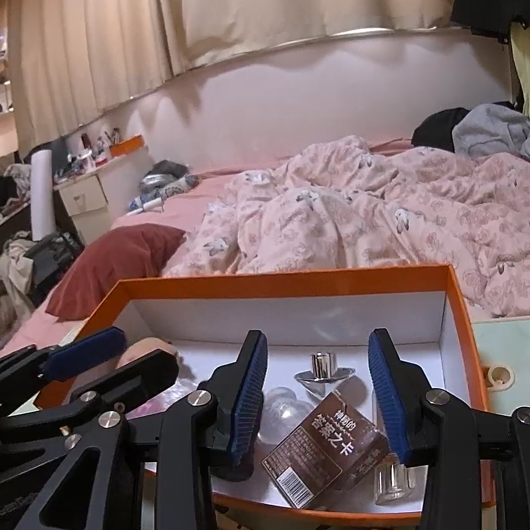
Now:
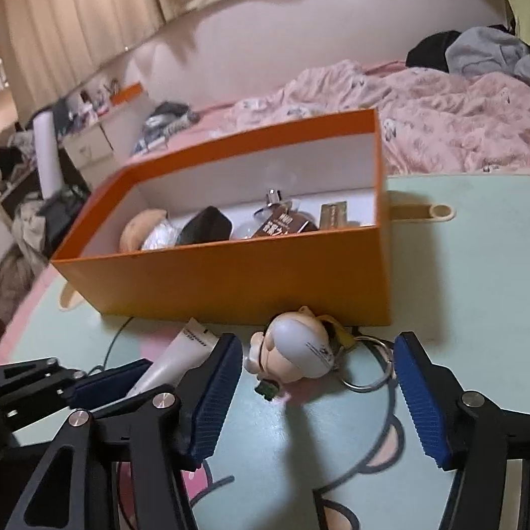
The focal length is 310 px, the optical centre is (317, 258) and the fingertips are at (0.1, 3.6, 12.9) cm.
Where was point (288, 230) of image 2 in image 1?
[352, 443]
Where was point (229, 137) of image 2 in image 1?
[256, 275]
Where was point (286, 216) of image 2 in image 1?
[344, 415]
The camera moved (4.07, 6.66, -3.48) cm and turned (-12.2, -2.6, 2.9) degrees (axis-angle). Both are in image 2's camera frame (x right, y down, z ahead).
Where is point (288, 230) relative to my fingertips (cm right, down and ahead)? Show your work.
Match in image 1: (352, 443)
Lens distortion: too large to triangulate
Estimated depth ≈ 16.6 cm
Right of the camera = (x − centre x) × depth / focal length = (288 − 317) × 16.6 / 310 = -1.6 cm
Down from the camera = (y − centre y) × depth / focal length = (230 − 258) × 16.6 / 310 = -1.5 cm
From the fingertips = (right, down, depth) − fingertips = (-1.6, -1.5, 16.6) − (0.1, 3.6, 12.9) = (-1.7, -5.1, 3.7) cm
Between the fingers? no
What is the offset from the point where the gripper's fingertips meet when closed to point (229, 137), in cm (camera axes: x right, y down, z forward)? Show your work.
Match in image 1: (256, 275)
Lens distortion: too large to triangulate
Estimated depth ≈ 22.0 cm
Right of the camera ≈ -6.8 cm
Down from the camera ≈ -9.4 cm
From the fingertips = (right, down, depth) − fingertips = (-6.8, -9.4, 22.0) − (0.1, 3.6, 12.9) = (-6.9, -13.0, 9.1) cm
Between the fingers? no
